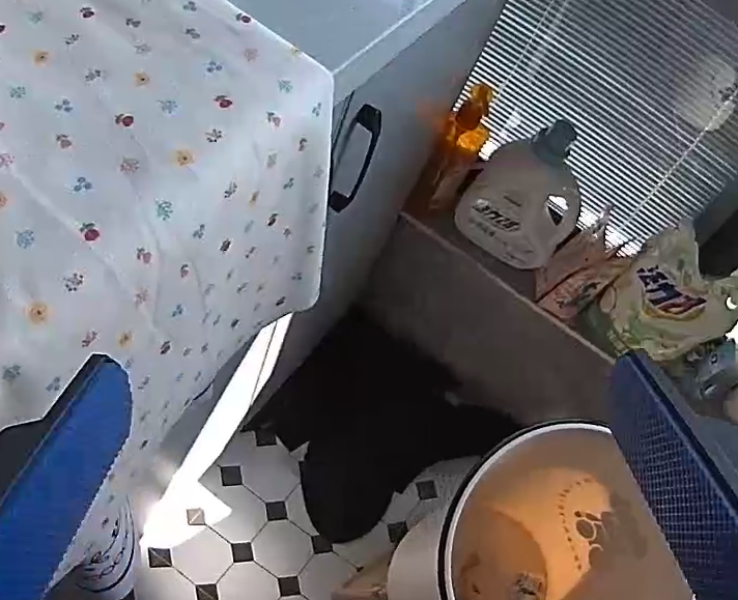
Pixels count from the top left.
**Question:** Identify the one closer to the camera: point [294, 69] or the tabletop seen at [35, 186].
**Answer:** The tabletop seen at [35, 186] is nearer.

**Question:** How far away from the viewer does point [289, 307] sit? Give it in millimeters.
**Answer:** Its depth is about 415 millimeters.

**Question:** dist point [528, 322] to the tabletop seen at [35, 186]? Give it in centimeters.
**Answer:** Estimated: 87.0 centimeters.

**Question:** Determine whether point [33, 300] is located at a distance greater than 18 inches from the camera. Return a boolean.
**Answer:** False

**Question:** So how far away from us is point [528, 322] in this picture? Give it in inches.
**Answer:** It's 39.3 inches away.

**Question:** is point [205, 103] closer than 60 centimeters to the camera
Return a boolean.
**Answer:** True

